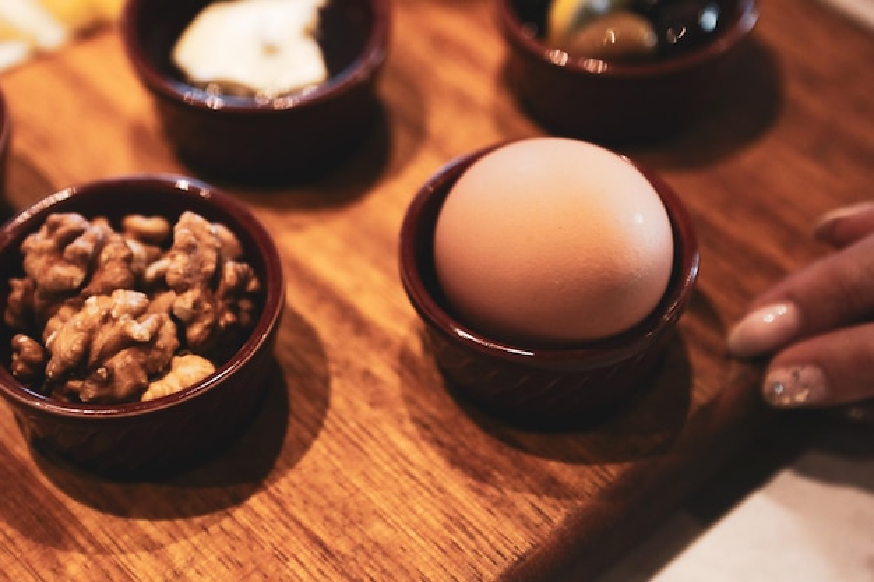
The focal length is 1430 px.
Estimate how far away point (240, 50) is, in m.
0.407
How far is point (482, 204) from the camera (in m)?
0.335
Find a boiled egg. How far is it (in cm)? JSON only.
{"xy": [552, 243], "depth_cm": 32.4}
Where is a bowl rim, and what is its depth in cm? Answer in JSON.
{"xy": [547, 353], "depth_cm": 32.6}
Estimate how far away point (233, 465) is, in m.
0.344
